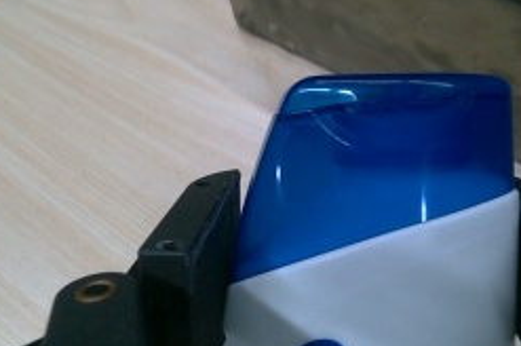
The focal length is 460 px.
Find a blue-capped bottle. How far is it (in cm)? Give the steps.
Position in the image: (370, 304)
Endpoints: (239, 247), (515, 247)
Apparent size = 515 - 239 = 276 px
Actual size ≈ 5.0 cm
Depth = focal length × actual size / apparent size = 460 × 5.0 / 276 = 8.3 cm
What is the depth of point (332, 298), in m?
0.08
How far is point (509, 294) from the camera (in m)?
0.08
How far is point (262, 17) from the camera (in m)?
0.21
